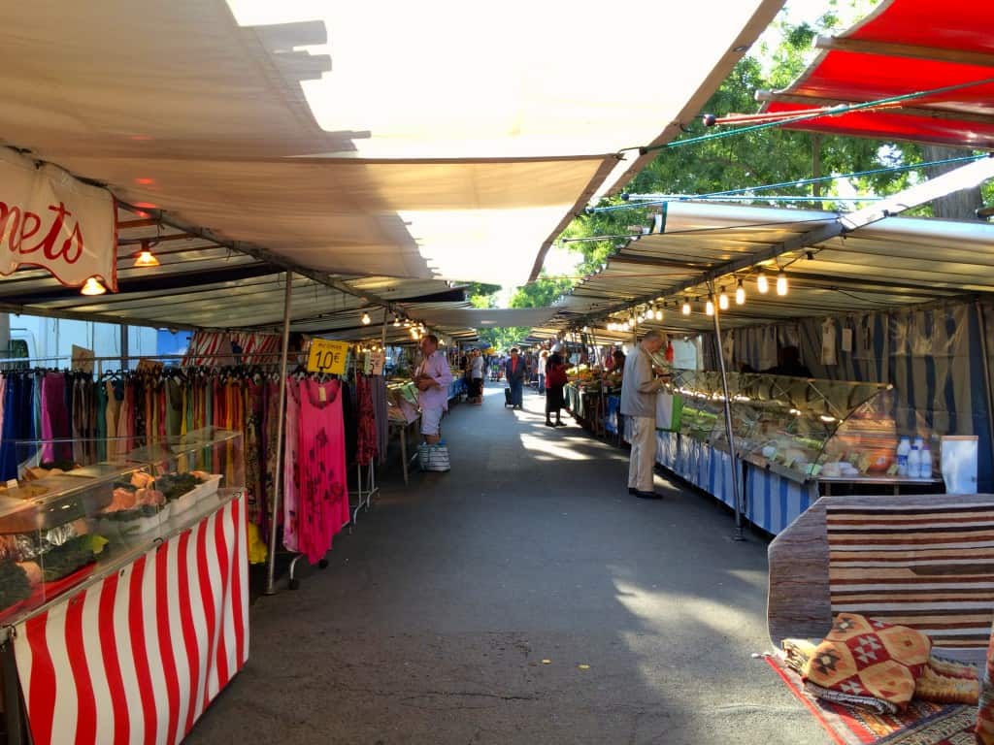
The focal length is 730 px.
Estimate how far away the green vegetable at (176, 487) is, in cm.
404.7
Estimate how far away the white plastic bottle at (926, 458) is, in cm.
671.1
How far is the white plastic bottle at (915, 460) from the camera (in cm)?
675.8
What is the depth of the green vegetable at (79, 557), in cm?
297.7
